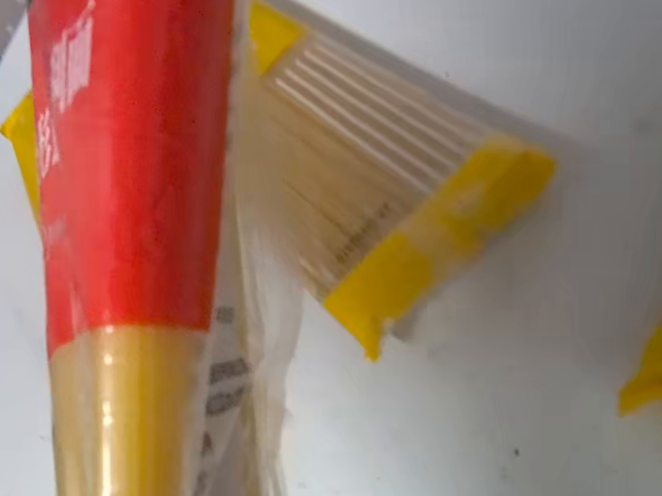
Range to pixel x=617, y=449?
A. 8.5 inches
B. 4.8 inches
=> A
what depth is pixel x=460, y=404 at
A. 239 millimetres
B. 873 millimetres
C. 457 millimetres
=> A
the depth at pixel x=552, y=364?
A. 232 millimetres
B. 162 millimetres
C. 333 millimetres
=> A
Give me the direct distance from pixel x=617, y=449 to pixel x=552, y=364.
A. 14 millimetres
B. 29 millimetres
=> B
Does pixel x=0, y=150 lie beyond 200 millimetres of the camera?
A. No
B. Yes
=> B
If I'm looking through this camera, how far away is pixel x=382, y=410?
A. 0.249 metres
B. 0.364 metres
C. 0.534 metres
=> A
